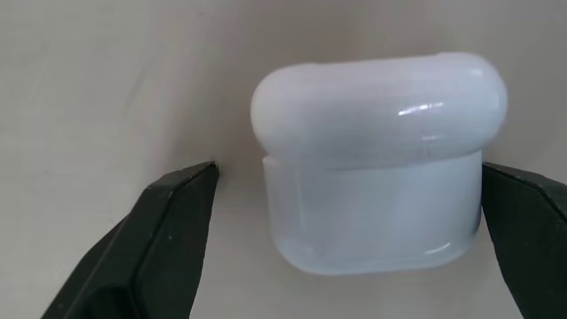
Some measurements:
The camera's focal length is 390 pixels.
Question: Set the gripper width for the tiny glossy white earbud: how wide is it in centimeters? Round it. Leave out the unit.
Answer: 5

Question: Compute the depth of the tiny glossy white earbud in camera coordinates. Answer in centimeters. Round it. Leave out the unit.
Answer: 7

